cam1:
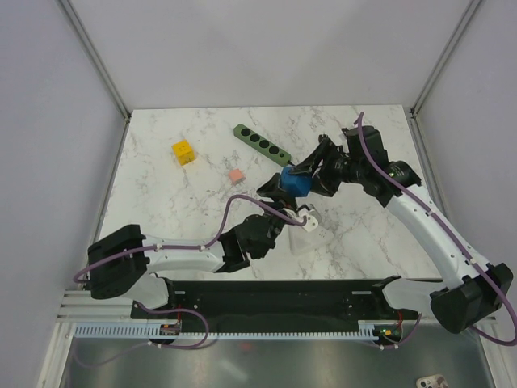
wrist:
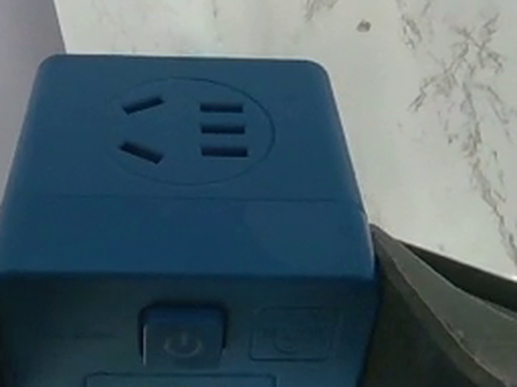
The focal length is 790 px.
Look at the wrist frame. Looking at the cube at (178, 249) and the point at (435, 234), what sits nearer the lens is the cube at (178, 249).
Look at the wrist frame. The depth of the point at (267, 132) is 138mm.
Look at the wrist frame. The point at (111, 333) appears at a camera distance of 121mm.
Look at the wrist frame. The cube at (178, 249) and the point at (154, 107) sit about 34mm from each other.
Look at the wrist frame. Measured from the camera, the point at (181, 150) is 132mm away.
